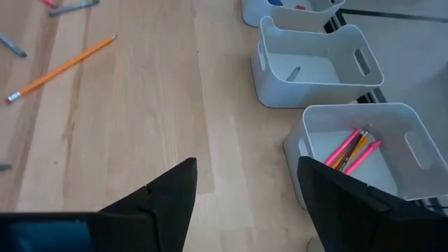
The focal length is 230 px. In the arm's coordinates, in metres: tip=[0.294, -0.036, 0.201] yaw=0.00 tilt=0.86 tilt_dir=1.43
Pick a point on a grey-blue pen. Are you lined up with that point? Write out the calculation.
Grey-blue pen: pixel (7, 42)
Spot straight below the gripper: (206, 216)
Error right in the image ≈ -0.318 m
Error up in the image ≈ 0.238 m
Image right, in the arm's axes = (cos(yaw), sin(yaw)) = (cos(0.00), sin(0.00)) = (1.000, 0.000)
Image up, in the arm's axes = (-sin(yaw), cos(yaw)) = (0.000, 1.000)
Move = error right × image right + error up × image up = -0.318 × (1.000, 0.000) + 0.238 × (0.000, 1.000) = (-0.318, 0.238) m
Target = tip + move = (0.294, -0.036) + (-0.318, 0.238) = (-0.024, 0.202) m
Length of the move = √((-0.318)² + 0.238²) = 0.397 m
Lined up (within 0.02 m)? 0.397 ≥ 0.02, so no
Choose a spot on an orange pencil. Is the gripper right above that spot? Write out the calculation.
Orange pencil: pixel (38, 83)
Spot straight below the gripper: (206, 216)
Error right in the image ≈ -0.255 m
Error up in the image ≈ 0.172 m
Image right, in the arm's axes = (cos(yaw), sin(yaw)) = (cos(0.00), sin(0.00)) = (1.000, 0.000)
Image up, in the arm's axes = (-sin(yaw), cos(yaw)) = (0.000, 1.000)
Move = error right × image right + error up × image up = -0.255 × (1.000, 0.000) + 0.172 × (0.000, 1.000) = (-0.255, 0.172) m
Target = tip + move = (0.294, -0.036) + (-0.255, 0.172) = (0.039, 0.136) m
Length of the move = √((-0.255)² + 0.172²) = 0.308 m
Lined up (within 0.02 m)? 0.308 ≥ 0.02, so no
